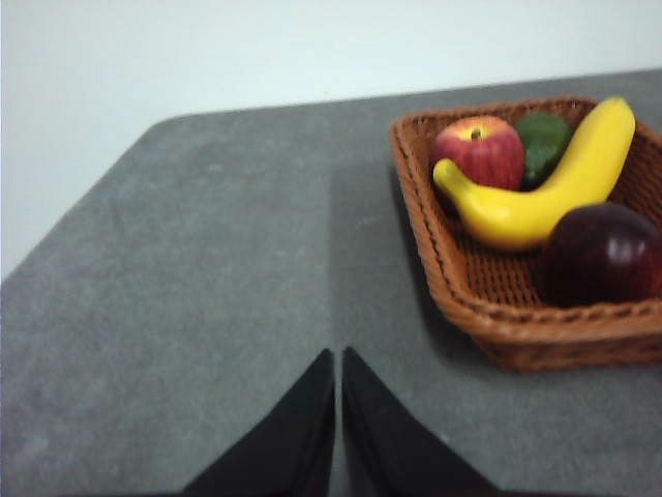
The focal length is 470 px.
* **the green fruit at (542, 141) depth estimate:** 0.366 meters.
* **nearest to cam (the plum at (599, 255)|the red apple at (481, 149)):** The plum.
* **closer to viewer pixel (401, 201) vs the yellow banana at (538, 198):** The yellow banana at (538, 198).
